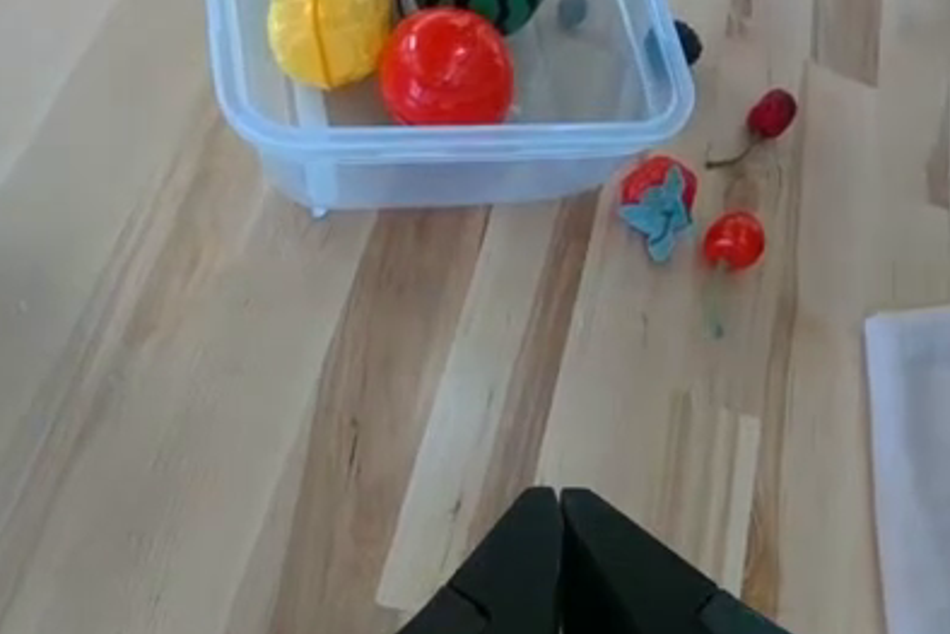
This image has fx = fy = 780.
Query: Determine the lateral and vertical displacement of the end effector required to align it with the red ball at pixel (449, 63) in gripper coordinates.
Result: Shift 1.2 in to the left and 2.8 in up.
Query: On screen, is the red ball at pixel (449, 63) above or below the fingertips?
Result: In the camera image, the red ball at pixel (449, 63) is above the fingertips.
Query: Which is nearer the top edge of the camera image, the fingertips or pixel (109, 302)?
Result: Pixel (109, 302) is nearer the top of the camera image than the fingertips.
